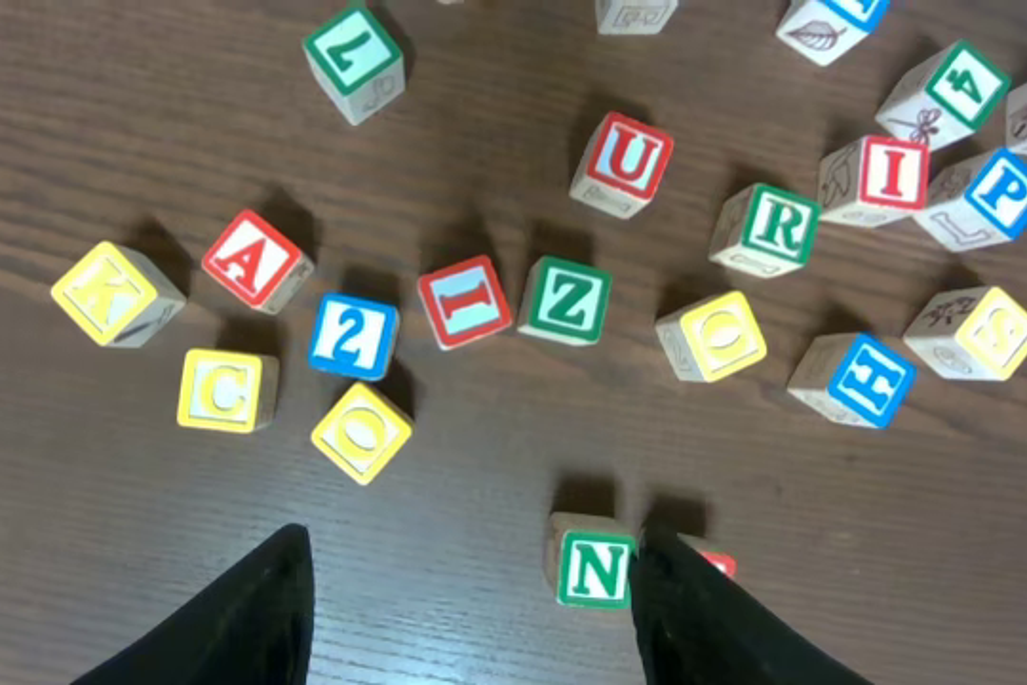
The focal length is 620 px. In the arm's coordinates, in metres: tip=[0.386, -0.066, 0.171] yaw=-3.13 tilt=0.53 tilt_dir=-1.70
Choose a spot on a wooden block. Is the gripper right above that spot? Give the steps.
Wooden block: pixel (972, 333)
Going straight down, the gripper lands at: (431, 446)
Offset right in the image: about 0.228 m
Offset up in the image: about 0.050 m
Image right, in the arm's axes = (cos(yaw), sin(yaw)) = (cos(-3.13), sin(-3.13)) = (-1.000, -0.012)
Image up, in the arm's axes = (-sin(yaw), cos(yaw)) = (0.012, -1.000)
Move = offset right * image right + offset up * image up = 0.228 * (-1.000, -0.012) + 0.050 * (0.012, -1.000) = (-0.227, -0.053) m
Target = tip + move = (0.386, -0.066) + (-0.227, -0.053) = (0.159, -0.119) m
Distance to move = sqrt((-0.227)^2 + (-0.053)^2) = 0.233 m
Lined up (within 0.02 m)? 0.233 >= 0.02, so no
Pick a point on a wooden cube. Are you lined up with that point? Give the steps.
Wooden cube: pixel (712, 339)
Going straight down, the gripper lands at: (431, 446)
Offset right in the image: about 0.113 m
Offset up in the image: about 0.047 m
Image right, in the arm's axes = (cos(yaw), sin(yaw)) = (cos(-3.13), sin(-3.13)) = (-1.000, -0.012)
Image up, in the arm's axes = (-sin(yaw), cos(yaw)) = (0.012, -1.000)
Move = offset right * image right + offset up * image up = 0.113 * (-1.000, -0.012) + 0.047 * (0.012, -1.000) = (-0.112, -0.048) m
Target = tip + move = (0.386, -0.066) + (-0.112, -0.048) = (0.274, -0.114) m
Distance to move = sqrt((-0.112)^2 + (-0.048)^2) = 0.122 m
Lined up (within 0.02 m)? 0.122 >= 0.02, so no
